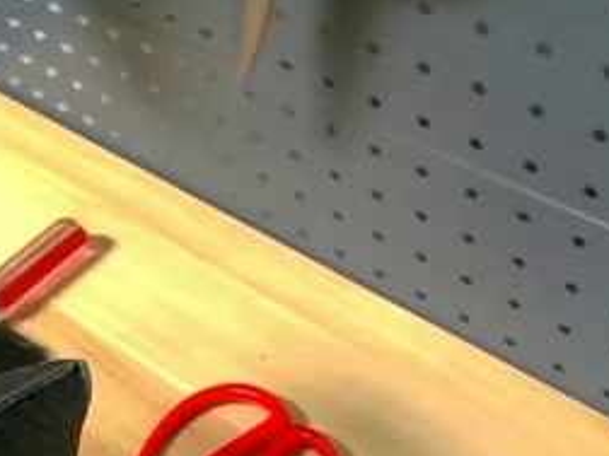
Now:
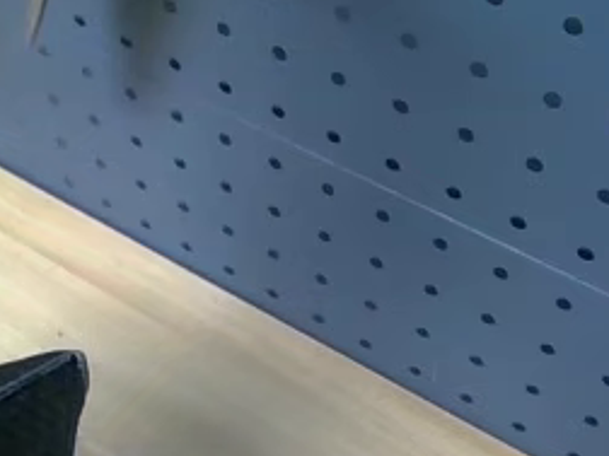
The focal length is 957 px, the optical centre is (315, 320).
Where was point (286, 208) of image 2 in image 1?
[480, 235]
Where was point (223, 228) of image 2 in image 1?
[416, 255]
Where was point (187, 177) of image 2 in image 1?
[383, 208]
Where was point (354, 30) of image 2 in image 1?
[553, 64]
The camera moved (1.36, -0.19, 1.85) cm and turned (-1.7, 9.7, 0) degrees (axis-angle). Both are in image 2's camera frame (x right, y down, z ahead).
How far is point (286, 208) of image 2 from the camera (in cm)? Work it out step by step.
Same point in image 1: (480, 235)
Lens distortion: small
With the camera's turn undone = (480, 235) rotated by (1.7, -9.7, 0) degrees = (317, 208)
Parallax in x = 317 - 286 = 31 px
Pixels from centre = 317 - 315 = 2 px
Depth = (focal length * move right - pixels from centre * move ahead) / parallax = (957 * 1.36 - 2 * 1.85) / 31 = (1301.52 - 3.7) / 31 = 1297.82 / 31 = 41.9 cm
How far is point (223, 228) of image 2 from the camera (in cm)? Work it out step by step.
Same point in image 1: (416, 255)
Lens distortion: small
With the camera's turn undone = (416, 255) rotated by (1.7, -9.7, 0) degrees = (254, 227)
Parallax in x = 254 - 223 = 31 px
Pixels from centre = 254 - 315 = -61 px
Depth = (focal length * move right - pixels from centre * move ahead) / parallax = (957 * 1.36 - (-61) * 1.85) / 31 = (1301.52 - (-112.85)) / 31 = 1414.37 / 31 = 45.6 cm
